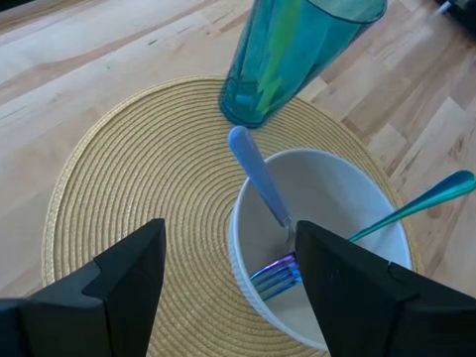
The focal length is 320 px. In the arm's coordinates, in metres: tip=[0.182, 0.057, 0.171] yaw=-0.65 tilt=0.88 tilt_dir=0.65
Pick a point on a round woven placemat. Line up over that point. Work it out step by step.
Round woven placemat: pixel (151, 168)
Going straight down, the gripper lands at: (147, 305)
Offset right in the picture ≈ -0.010 m
Offset up in the picture ≈ 0.133 m
Picture right, in the arm's axes = (cos(yaw), sin(yaw)) = (cos(-0.65), sin(-0.65)) = (0.796, -0.605)
Picture up, in the arm's axes = (-sin(yaw), cos(yaw)) = (0.605, 0.796)
Move = offset right × picture right + offset up × picture up = -0.010 × (0.796, -0.605) + 0.133 × (0.605, 0.796) = (0.073, 0.112) m
Target = tip + move = (0.182, 0.057) + (0.073, 0.112) = (0.255, 0.169) m
Distance to move = √(0.073² + 0.112²) = 0.134 m
Lined up before the move (within 0.02 m)? 0.134 ≥ 0.02, so no
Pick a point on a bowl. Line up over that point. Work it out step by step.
Bowl: pixel (331, 196)
Going straight down, the gripper lands at: (147, 305)
Offset right in the picture ≈ 0.168 m
Offset up in the picture ≈ 0.103 m
Picture right, in the arm's axes = (cos(yaw), sin(yaw)) = (cos(-0.65), sin(-0.65)) = (0.796, -0.605)
Picture up, in the arm's axes = (-sin(yaw), cos(yaw)) = (0.605, 0.796)
Move = offset right × picture right + offset up × picture up = 0.168 × (0.796, -0.605) + 0.103 × (0.605, 0.796) = (0.196, -0.020) m
Target = tip + move = (0.182, 0.057) + (0.196, -0.020) = (0.378, 0.037) m
Distance to move = √(0.196² + (-0.020)²) = 0.197 m
Lined up before the move (within 0.02 m)? 0.197 ≥ 0.02, so no
